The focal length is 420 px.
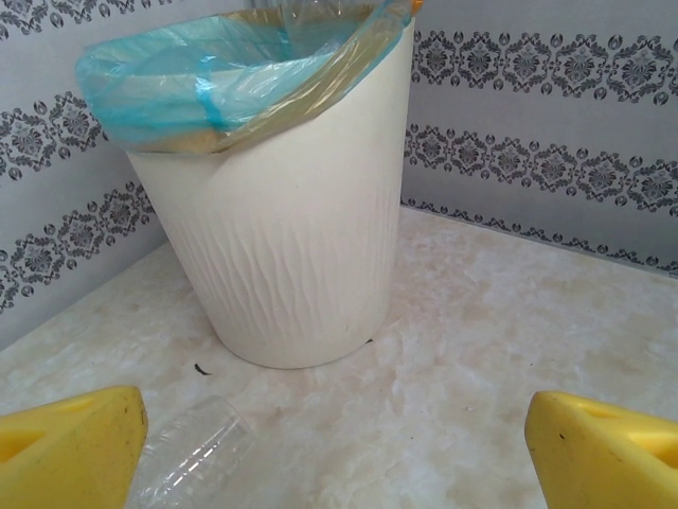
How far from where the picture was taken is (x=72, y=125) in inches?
19.98

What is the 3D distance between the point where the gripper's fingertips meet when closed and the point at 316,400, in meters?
0.328

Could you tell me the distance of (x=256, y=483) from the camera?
0.347m

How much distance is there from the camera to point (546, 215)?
0.611 meters

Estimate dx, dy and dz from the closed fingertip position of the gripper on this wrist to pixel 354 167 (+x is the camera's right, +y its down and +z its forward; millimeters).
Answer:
(15, -99, 205)

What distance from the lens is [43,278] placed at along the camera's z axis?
0.527m

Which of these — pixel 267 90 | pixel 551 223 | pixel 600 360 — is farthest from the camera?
pixel 551 223

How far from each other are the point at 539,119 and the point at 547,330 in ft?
0.924

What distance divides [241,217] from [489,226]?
0.497 m

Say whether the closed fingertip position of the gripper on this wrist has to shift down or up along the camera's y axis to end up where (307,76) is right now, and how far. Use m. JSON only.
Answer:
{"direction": "up", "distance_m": 0.140}

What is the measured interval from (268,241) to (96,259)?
38.9 cm

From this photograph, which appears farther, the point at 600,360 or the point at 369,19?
the point at 600,360

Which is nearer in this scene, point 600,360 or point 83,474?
point 83,474

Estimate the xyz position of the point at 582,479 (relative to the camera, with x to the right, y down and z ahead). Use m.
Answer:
(0.046, 0.040, 0.075)

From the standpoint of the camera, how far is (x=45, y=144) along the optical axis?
1.601ft

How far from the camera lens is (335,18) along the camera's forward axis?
0.421 metres

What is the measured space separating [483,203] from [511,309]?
0.239 meters

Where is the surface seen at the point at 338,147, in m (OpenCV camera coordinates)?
(0.004, -0.074, 0.280)

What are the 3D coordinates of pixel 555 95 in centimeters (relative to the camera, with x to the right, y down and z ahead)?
(28.0, -20.3, 51.7)

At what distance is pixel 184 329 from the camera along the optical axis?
495 mm

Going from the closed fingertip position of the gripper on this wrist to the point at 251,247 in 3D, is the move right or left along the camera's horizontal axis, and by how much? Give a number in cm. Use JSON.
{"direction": "left", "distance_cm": 6.1}

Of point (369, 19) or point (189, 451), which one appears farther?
point (189, 451)

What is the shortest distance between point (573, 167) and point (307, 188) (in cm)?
43.6

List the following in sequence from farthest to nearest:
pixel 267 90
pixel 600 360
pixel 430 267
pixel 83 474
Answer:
pixel 430 267 > pixel 600 360 > pixel 267 90 > pixel 83 474

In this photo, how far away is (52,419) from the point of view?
74 mm

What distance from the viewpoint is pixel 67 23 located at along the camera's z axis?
0.473 meters

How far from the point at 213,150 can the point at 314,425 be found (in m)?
0.261
